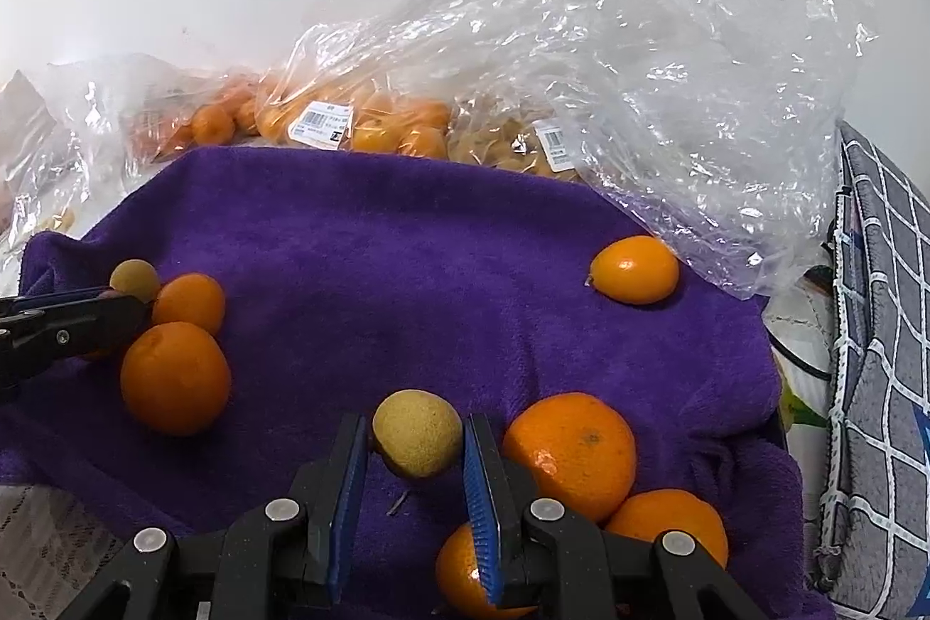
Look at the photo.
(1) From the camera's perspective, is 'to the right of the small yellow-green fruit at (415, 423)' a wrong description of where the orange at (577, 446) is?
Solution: no
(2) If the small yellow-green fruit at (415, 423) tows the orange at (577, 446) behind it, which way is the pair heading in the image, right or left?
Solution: left
